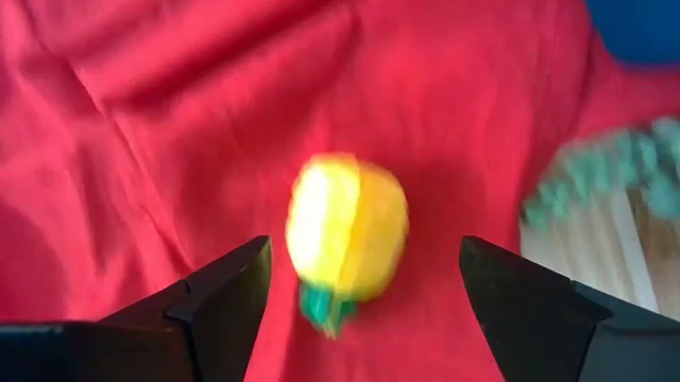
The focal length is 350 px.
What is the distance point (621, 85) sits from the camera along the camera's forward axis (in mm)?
147

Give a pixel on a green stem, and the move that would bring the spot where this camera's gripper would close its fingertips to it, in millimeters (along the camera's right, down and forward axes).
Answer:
(322,305), offset (-19, 29, 38)

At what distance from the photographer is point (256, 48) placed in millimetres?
159

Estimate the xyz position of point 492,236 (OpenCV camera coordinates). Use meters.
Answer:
(0.068, 0.019, 0.156)

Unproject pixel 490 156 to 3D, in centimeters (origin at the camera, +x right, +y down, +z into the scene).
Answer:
(6.6, -1.7, 15.3)

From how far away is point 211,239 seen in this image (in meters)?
0.169

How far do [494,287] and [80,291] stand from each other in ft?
0.658

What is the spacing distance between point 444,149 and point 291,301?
0.103 meters

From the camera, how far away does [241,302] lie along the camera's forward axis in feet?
0.264

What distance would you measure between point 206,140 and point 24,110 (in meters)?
0.104

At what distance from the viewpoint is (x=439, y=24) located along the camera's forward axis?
0.153 m

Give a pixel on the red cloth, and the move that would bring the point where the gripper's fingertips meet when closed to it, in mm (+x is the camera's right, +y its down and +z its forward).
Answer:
[159,127], offset (-92, -49, 44)

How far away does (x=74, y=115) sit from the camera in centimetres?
16.9

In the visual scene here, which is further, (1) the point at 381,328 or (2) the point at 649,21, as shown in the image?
(1) the point at 381,328

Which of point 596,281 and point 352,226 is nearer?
point 352,226

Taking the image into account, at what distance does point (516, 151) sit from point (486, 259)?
0.077 m

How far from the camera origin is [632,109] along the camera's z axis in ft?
0.474

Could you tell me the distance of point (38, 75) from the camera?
16.9 centimetres

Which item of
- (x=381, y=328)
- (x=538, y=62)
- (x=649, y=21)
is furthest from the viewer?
(x=381, y=328)
